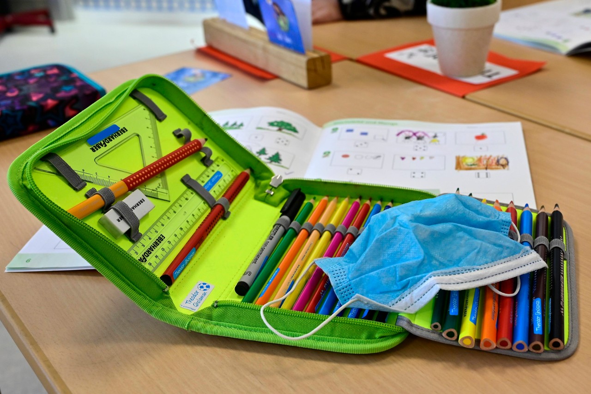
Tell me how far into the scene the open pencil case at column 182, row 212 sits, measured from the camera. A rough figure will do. 62 cm
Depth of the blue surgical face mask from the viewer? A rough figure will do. 54 cm
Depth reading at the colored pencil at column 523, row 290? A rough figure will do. 54 cm
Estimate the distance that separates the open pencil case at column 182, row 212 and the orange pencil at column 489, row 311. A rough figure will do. 24 cm
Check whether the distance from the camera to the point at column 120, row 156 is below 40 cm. nope
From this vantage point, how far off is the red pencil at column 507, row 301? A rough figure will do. 53 cm
